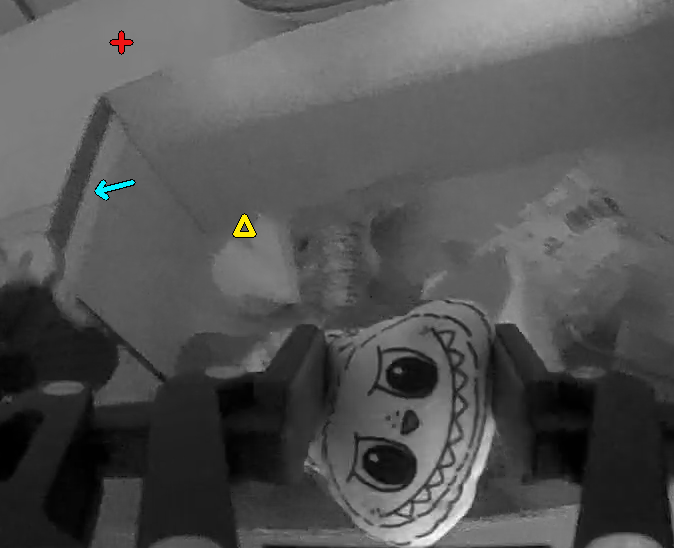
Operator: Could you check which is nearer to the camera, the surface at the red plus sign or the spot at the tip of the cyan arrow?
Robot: the spot at the tip of the cyan arrow
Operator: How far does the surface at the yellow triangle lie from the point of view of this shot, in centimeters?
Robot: 40.8cm
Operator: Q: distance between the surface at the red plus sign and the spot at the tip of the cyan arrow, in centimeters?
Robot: 33.5cm
